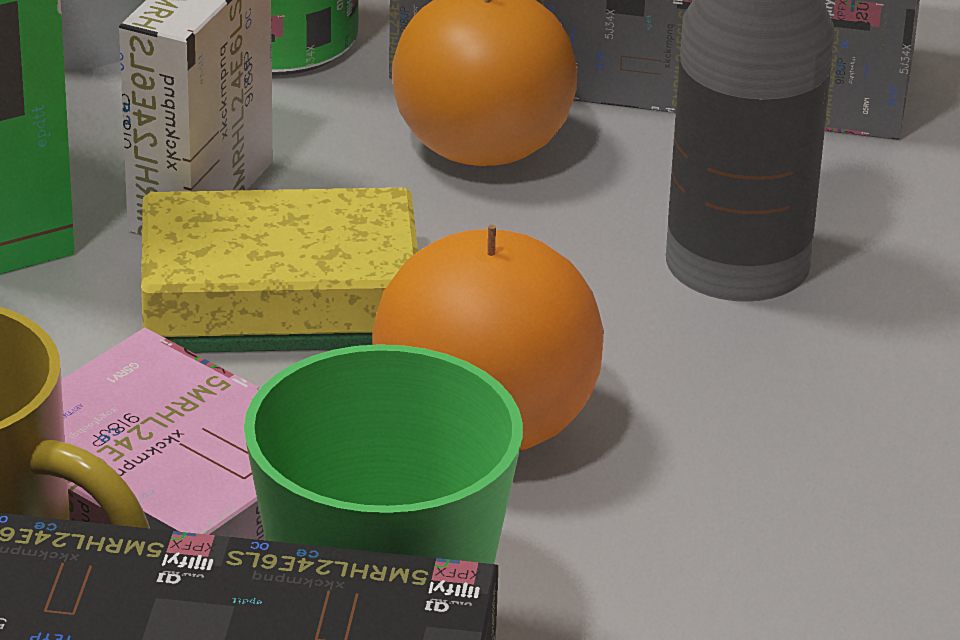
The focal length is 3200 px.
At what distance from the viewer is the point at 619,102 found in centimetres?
121.6

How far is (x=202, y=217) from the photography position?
1.10m

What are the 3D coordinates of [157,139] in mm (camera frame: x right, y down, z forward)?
(-112, -63, 1109)

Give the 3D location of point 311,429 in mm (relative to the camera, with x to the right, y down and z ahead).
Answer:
(-50, 32, 941)

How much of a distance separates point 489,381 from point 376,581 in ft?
0.28

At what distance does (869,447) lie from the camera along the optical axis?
3.432ft

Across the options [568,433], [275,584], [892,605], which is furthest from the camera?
[568,433]

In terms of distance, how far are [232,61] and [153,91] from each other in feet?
0.12

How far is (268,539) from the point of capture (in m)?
0.91

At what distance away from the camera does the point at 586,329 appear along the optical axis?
39.77 inches

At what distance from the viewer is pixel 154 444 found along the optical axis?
985mm

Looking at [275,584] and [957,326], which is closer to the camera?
[275,584]

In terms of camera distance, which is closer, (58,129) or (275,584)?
(275,584)

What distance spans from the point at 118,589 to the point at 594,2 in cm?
40.6

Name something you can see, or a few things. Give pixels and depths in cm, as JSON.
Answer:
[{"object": "sponge", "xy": [271, 266], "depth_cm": 107.4}, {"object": "box", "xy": [195, 97], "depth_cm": 109.9}]

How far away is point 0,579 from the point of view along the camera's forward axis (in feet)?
2.84

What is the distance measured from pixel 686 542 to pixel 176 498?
16.2cm

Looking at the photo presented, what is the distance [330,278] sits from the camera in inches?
42.08
